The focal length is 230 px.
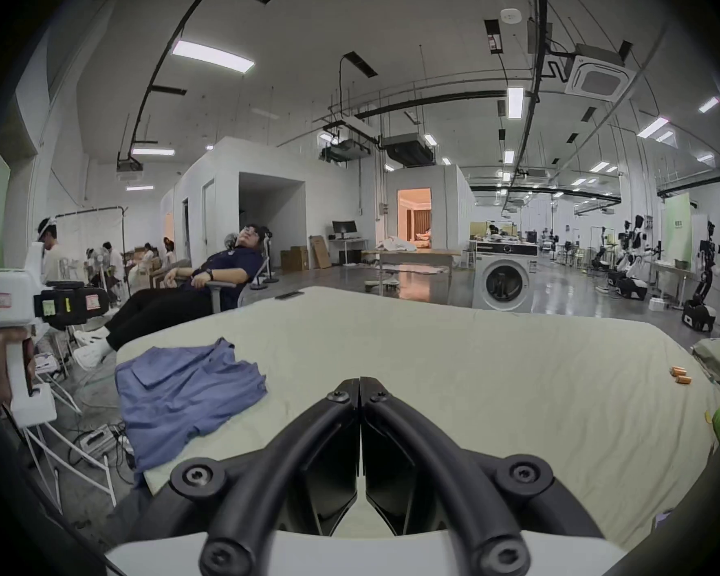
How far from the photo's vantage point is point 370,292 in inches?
142.21

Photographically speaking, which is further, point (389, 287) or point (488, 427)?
point (389, 287)

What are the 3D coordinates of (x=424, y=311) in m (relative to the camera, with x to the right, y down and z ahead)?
(0.277, 0.103, 0.963)

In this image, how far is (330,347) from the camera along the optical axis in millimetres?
679

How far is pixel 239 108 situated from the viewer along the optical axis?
17.129ft

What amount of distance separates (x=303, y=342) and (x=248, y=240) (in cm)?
138.8

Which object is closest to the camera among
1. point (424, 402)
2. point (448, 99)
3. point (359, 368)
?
point (424, 402)

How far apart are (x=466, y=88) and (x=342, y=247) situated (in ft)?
19.689

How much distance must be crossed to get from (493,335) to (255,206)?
25.114 ft

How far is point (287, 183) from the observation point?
5.433 metres

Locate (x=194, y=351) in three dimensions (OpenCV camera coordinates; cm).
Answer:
(-49.6, 19.3, 56.4)

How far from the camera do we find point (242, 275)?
1512 mm

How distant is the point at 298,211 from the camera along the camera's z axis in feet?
19.089

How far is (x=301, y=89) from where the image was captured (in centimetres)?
493.2

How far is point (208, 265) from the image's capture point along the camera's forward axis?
4.994ft

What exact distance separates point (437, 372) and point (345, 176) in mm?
7237

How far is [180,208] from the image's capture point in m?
5.480

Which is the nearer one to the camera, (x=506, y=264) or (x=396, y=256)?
(x=506, y=264)

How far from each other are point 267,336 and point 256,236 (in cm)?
132.5

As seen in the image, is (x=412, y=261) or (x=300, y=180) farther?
(x=300, y=180)

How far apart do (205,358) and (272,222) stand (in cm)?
661.0

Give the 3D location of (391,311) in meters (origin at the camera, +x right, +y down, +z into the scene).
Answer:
(0.137, 0.100, 0.995)

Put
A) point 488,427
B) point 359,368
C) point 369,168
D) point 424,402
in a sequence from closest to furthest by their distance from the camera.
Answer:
point 488,427 < point 424,402 < point 359,368 < point 369,168
